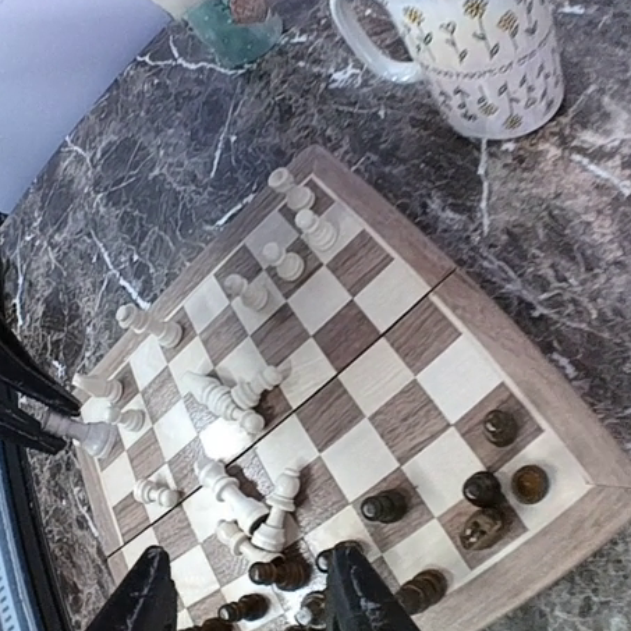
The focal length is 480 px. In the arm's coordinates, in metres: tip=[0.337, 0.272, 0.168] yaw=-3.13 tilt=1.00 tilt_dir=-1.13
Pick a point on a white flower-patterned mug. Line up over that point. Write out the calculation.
White flower-patterned mug: at (482, 49)
Going straight down, the gripper lands at: (412, 540)
Gap right in the picture ≈ 0.090 m
Gap up in the picture ≈ 0.205 m
Picture right, in the arm's axes = (cos(yaw), sin(yaw)) = (cos(-3.13), sin(-3.13)) = (-1.000, -0.012)
Picture up, in the arm's axes = (-sin(yaw), cos(yaw)) = (0.012, -1.000)
Move = gap right × picture right + gap up × picture up = 0.090 × (-1.000, -0.012) + 0.205 × (0.012, -1.000) = (-0.088, -0.206) m
Goal = tip + move = (0.337, 0.272) + (-0.088, -0.206) = (0.249, 0.066) m
Length of the move = √((-0.088)² + (-0.206)²) = 0.224 m
Already lined up (within 0.02 m)? 0.224 ≥ 0.02, so no
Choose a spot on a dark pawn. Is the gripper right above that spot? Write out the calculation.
Dark pawn: at (387, 506)
Going straight down, the gripper lands at: (412, 540)
Gap right in the picture ≈ -0.006 m
Gap up in the picture ≈ 0.016 m
Picture right, in the arm's axes = (cos(yaw), sin(yaw)) = (cos(-3.13), sin(-3.13)) = (-1.000, -0.012)
Picture up, in the arm's axes = (-sin(yaw), cos(yaw)) = (0.012, -1.000)
Move = gap right × picture right + gap up × picture up = -0.006 × (-1.000, -0.012) + 0.016 × (0.012, -1.000) = (0.006, -0.016) m
Goal = tip + move = (0.337, 0.272) + (0.006, -0.016) = (0.343, 0.256) m
Length of the move = √(0.006² + (-0.016)²) = 0.017 m
Lined up (within 0.02 m)? 0.017 < 0.02, so yes
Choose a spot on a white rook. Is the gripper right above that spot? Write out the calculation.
White rook: at (165, 332)
Going straight down, the gripper lands at: (412, 540)
Gap right in the picture ≈ -0.145 m
Gap up in the picture ≈ 0.134 m
Picture right, in the arm's axes = (cos(yaw), sin(yaw)) = (cos(-3.13), sin(-3.13)) = (-1.000, -0.012)
Picture up, in the arm's axes = (-sin(yaw), cos(yaw)) = (0.012, -1.000)
Move = gap right × picture right + gap up × picture up = -0.145 × (-1.000, -0.012) + 0.134 × (0.012, -1.000) = (0.147, -0.132) m
Goal = tip + move = (0.337, 0.272) + (0.147, -0.132) = (0.484, 0.140) m
Length of the move = √(0.147² + (-0.132)²) = 0.198 m
Lined up (within 0.02 m)? 0.198 ≥ 0.02, so no
